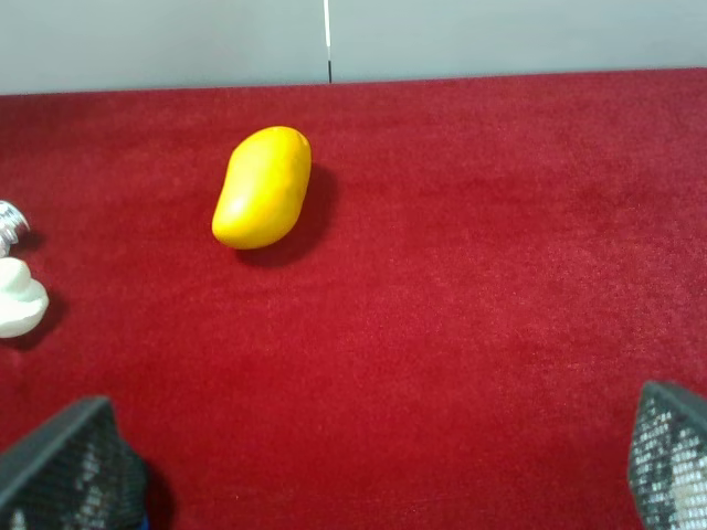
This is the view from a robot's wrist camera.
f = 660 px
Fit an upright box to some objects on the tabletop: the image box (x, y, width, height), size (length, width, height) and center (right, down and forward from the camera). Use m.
1. yellow mango: [212, 126, 100, 124], [0.102, 0.057, 0.057], [-0.067, -0.052, 0.510] m

